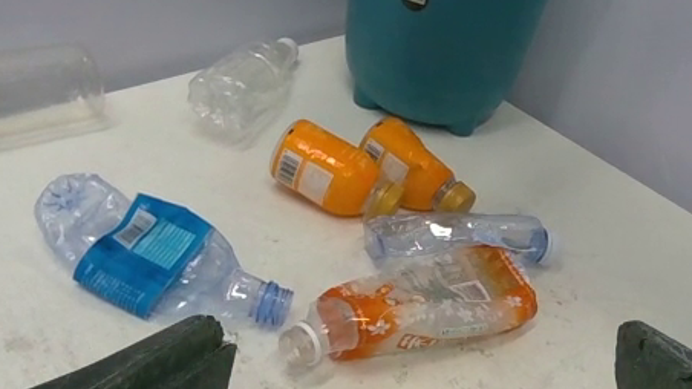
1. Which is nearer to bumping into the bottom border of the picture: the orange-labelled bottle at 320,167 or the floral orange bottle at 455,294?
The floral orange bottle
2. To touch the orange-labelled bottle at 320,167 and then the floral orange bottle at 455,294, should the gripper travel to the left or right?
Right
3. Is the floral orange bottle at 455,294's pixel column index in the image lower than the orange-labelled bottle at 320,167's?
No
